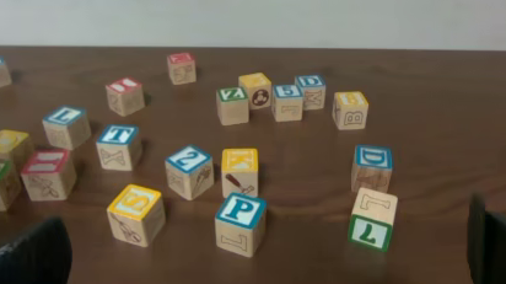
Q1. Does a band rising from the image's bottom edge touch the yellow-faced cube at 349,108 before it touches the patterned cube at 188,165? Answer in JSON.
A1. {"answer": "no"}

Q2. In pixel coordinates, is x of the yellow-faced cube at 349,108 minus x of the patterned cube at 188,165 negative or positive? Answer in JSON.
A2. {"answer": "positive"}

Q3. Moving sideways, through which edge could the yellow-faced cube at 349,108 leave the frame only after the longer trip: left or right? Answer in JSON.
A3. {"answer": "left"}

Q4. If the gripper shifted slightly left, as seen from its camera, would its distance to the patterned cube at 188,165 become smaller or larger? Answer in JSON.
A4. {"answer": "smaller"}

